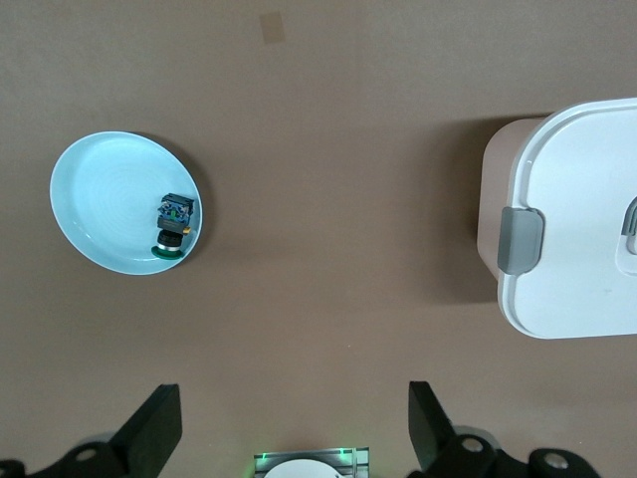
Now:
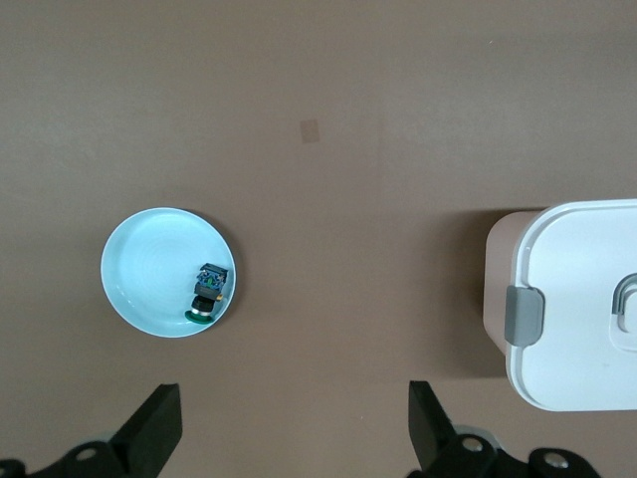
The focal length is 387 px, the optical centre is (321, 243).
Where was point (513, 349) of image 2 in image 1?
[506, 277]
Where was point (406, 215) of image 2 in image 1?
[391, 128]
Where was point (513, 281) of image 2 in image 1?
[509, 202]
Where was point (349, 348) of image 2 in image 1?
[333, 277]
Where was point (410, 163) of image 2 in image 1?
[395, 64]
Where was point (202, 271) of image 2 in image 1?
[164, 202]
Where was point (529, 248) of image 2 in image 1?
[530, 162]
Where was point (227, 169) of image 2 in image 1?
[179, 81]
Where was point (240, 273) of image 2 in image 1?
[207, 203]
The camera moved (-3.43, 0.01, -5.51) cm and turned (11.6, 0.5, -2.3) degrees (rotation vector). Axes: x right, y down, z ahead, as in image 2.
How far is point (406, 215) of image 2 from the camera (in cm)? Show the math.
Match in image 1: (391, 128)
Lens distortion: small
Without the rotation = (391, 128) rotated by (-11.6, -0.5, 2.3) degrees = (388, 212)
Shift in x = 388 − 406 = -18 px
Pixels from centre = 388 − 321 = 67 px
Depth = (focal length × move right − pixels from centre × move ahead) ÷ shift = (387 × (-3.43) − 67 × (-5.51)) ÷ (-18) = (-1327.41 − (-369.17)) ÷ (-18) = -958.24 ÷ (-18) = 53.2 cm
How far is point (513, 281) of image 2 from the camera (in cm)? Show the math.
Match in image 1: (509, 202)
Lens distortion: small
Without the rotation = (509, 202) rotated by (-11.6, -0.5, 2.3) degrees = (505, 288)
Shift in x = 505 − 513 = -8 px, too small to triangulate
Depth ≈ 40.4 cm
